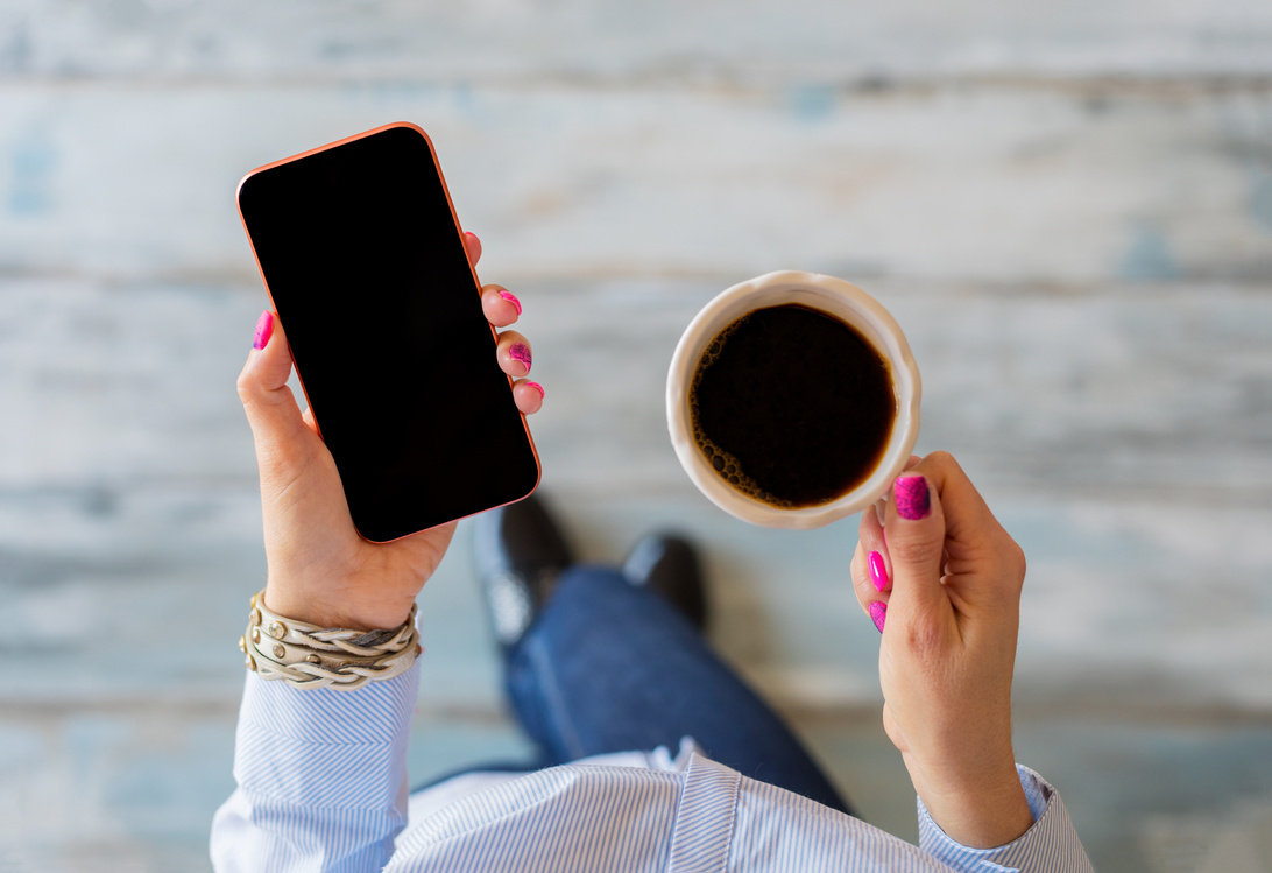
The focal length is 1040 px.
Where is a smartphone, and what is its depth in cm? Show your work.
Location: (387, 332)
Edges: (322, 149), (456, 515)
Apparent size = √((456 − 322)² + (515 − 149)²) = 390 px
True size ≈ 15.0 cm
Distance = focal length × true size ÷ apparent size = 1040 × 15.0 ÷ 390 = 40.0 cm
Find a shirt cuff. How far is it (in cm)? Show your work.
Location: (326, 743)
Edges: (235, 750), (409, 736)
Apparent size = √((409 − 235)² + (750 − 736)²) = 175 px
True size ≈ 6.8 cm
Distance = focal length × true size ÷ apparent size = 1040 × 6.8 ÷ 175 = 40.4 cm
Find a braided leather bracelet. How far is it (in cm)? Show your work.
Location: (325, 650)
Edges: (239, 645), (417, 655)
Apparent size = √((417 − 239)² + (655 − 645)²) = 178 px
True size ≈ 7.0 cm
Distance = focal length × true size ÷ apparent size = 1040 × 7.0 ÷ 178 = 40.9 cm
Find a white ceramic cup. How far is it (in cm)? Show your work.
Location: (834, 307)
Edges: (735, 515), (845, 281)
Apparent size = √((845 − 735)² + (515 − 281)²) = 259 px
True size ≈ 8.3 cm
Distance = focal length × true size ÷ apparent size = 1040 × 8.3 ÷ 259 = 33.3 cm
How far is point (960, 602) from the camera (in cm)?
36.1
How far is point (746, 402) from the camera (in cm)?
35.3
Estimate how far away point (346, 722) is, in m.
0.407
